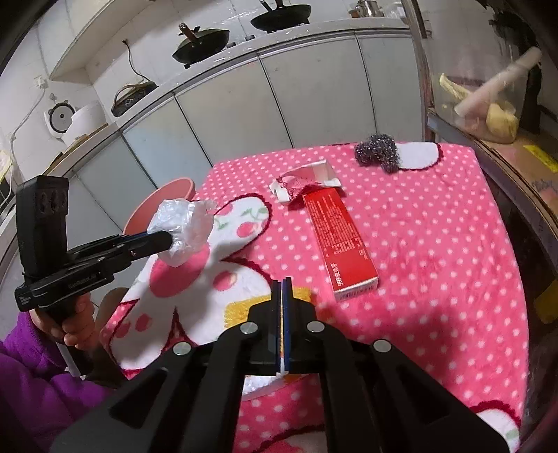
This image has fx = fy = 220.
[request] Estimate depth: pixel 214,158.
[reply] About 95.1 centimetres.
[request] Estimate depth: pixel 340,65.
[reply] About 63.7 centimetres.
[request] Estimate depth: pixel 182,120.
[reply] About 80.1 centimetres.
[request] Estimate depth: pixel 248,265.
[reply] About 24.8 centimetres.
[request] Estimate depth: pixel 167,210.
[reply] About 18.5 centimetres.
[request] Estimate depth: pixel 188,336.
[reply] About 20.0 centimetres.
